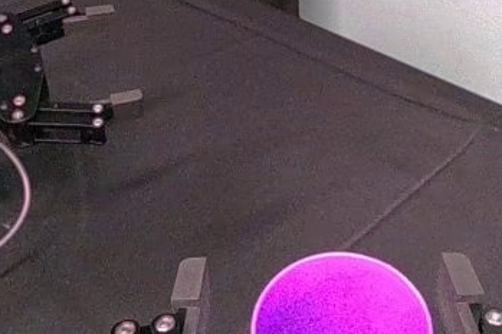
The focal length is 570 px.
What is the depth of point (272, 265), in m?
0.35
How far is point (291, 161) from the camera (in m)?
0.43
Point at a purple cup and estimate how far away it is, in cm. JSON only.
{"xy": [341, 321], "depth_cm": 23.2}
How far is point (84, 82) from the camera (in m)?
0.55
